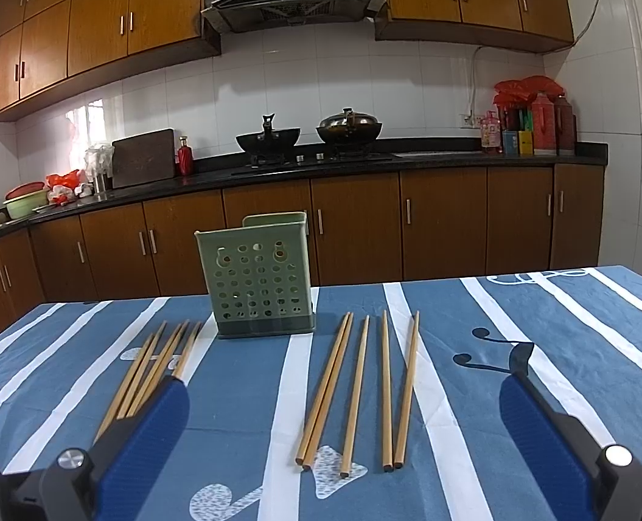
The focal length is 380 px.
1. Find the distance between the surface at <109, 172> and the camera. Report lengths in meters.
1.991 m.
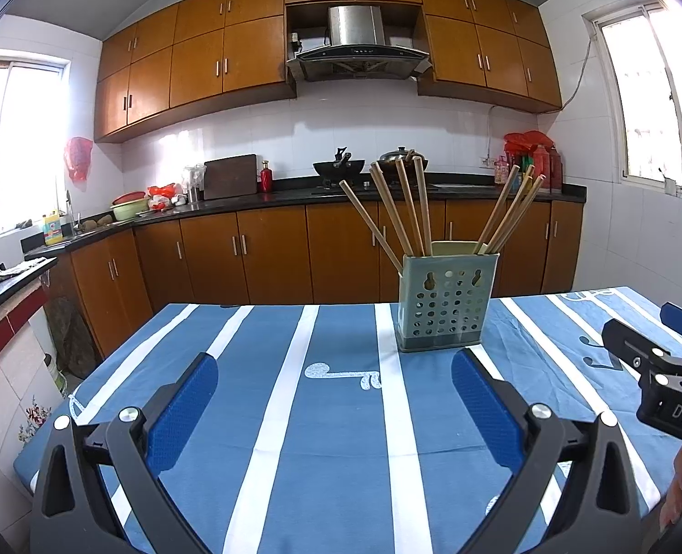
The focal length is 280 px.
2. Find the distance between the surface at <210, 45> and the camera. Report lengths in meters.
1.229 m.
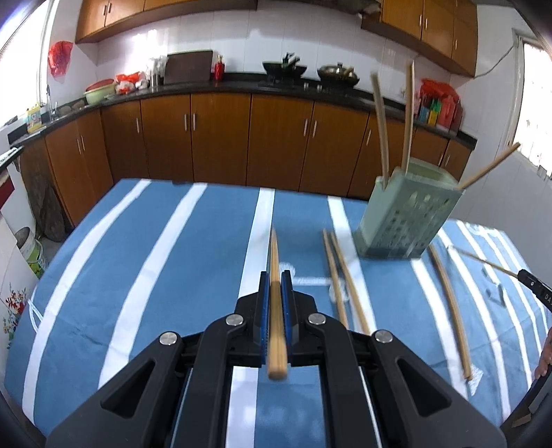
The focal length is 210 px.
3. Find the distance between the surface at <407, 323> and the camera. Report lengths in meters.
0.215 m.
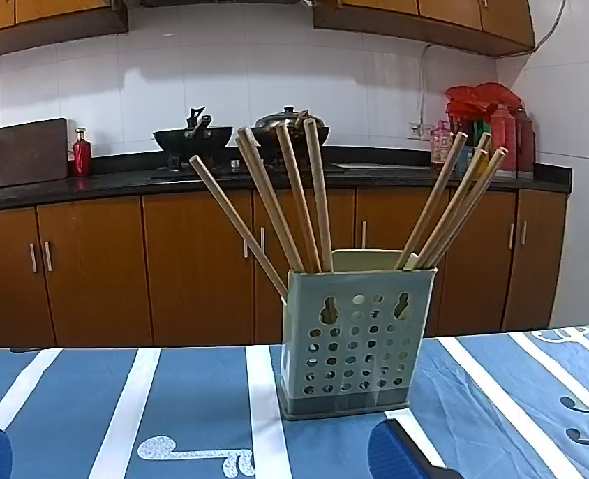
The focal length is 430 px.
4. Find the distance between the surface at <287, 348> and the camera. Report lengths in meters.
0.382 m.
